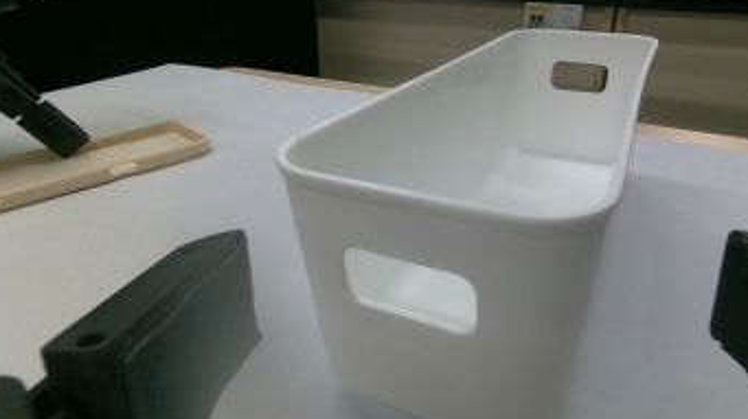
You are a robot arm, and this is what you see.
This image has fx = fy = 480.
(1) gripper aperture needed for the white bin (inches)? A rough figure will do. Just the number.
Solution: 3
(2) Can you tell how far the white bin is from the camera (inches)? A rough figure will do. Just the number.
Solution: 11
